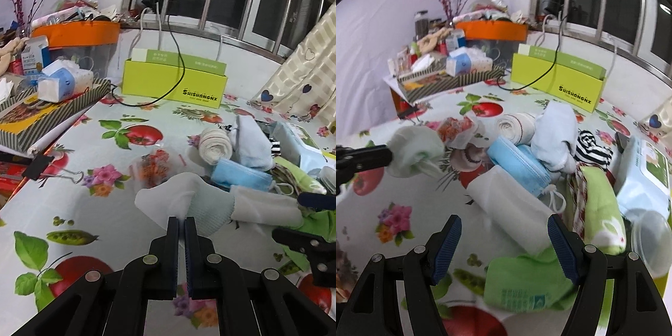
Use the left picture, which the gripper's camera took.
Range to the fruit-print tablecloth at (108, 214) (inches)? Tell me briefly.
That's 7.2 in.
Tell me the distance from the viewpoint to the bench at (126, 232). In inches, please. Tell me briefly.
6.7 in, roughly.
Give me the direct distance from the white sock at (180, 196) to the limp white-and-mint knitted sock at (195, 202). In inches, please. Tell me briefly.
I get 0.5 in.
The point at (263, 117) — depth (inches)? Tell me briefly.
20.8 in.
Check: the white sock at (180, 196) nearer than 6 in to camera? Yes or no?
Yes.
Give the depth of the yellow-green box at (147, 78) relative to the camera. In inches, please. Tell me briefly.
It's 17.2 in away.
